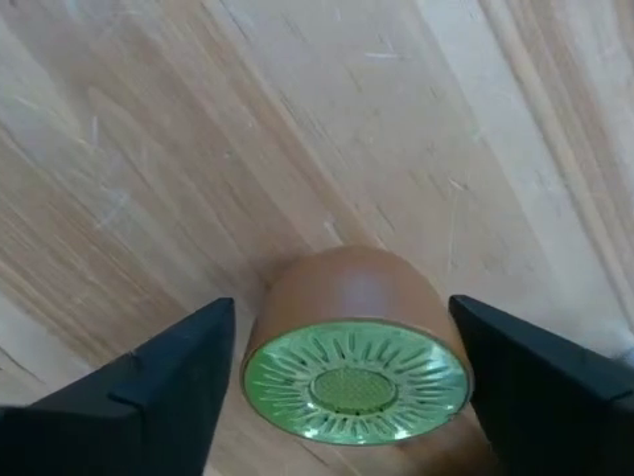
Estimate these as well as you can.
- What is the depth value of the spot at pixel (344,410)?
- Depth: 3.7 inches.
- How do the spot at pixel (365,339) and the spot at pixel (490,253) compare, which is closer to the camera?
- The closer one is the spot at pixel (365,339).
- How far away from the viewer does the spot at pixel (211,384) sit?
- 3.4 inches, roughly.
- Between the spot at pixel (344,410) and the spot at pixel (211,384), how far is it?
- It comes to 1.2 inches.
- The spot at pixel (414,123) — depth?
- That's 4.1 inches.
